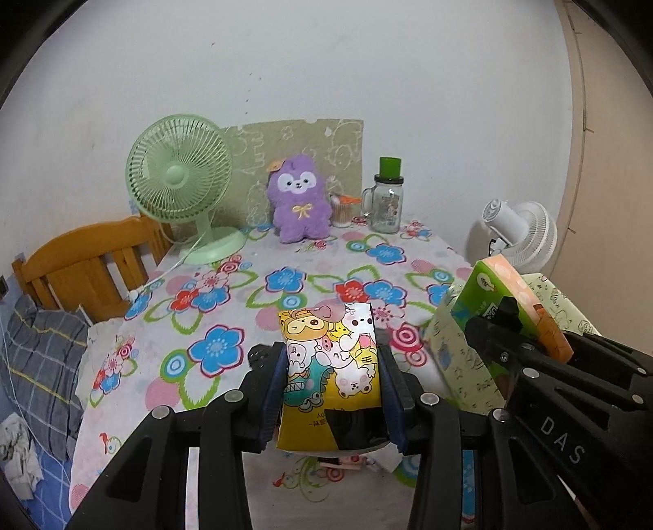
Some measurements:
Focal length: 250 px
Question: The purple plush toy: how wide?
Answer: 0.126 metres

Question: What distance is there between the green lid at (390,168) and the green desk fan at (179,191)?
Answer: 0.445 metres

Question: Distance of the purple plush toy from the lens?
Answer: 0.536 metres

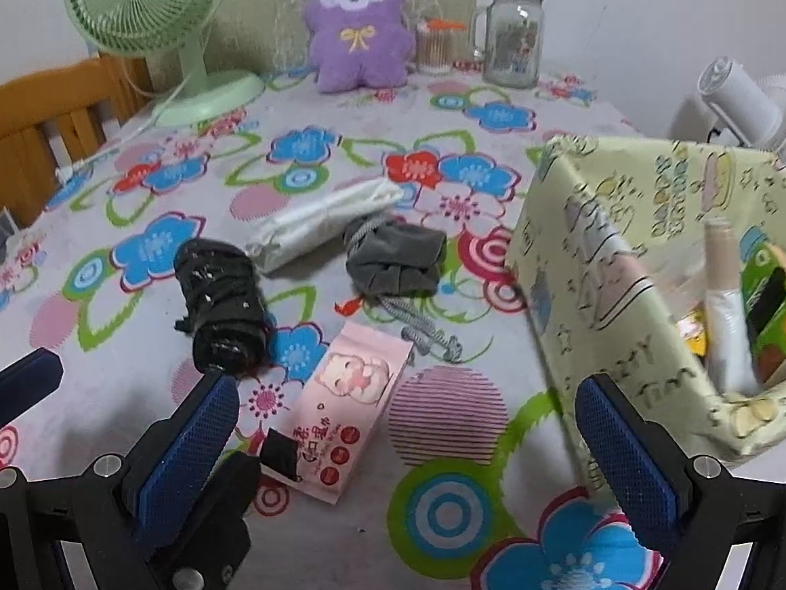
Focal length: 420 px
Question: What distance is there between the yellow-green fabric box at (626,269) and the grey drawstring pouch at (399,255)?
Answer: 0.123 metres

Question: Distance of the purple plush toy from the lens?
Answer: 0.464 metres

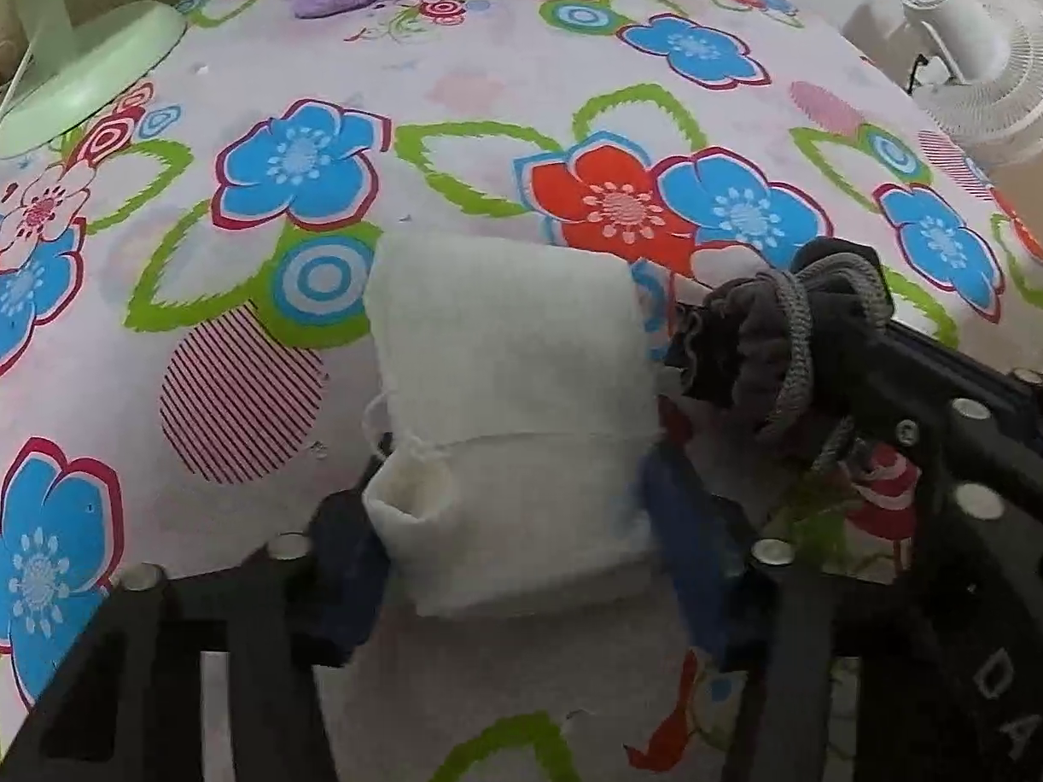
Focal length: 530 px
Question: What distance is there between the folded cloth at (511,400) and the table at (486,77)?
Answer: 0.173 metres

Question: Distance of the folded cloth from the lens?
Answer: 0.105 metres

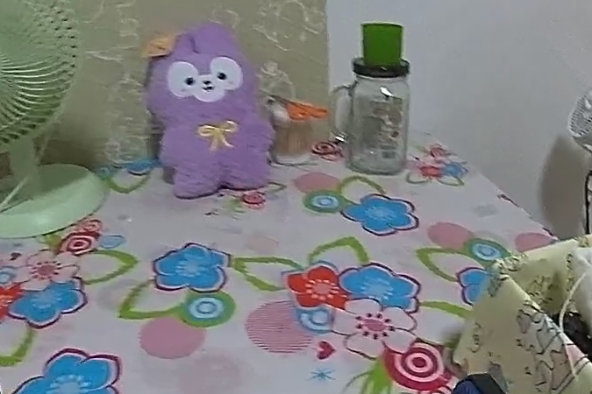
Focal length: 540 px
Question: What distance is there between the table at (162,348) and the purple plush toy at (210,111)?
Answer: 0.310 metres

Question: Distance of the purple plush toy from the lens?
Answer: 0.621 metres

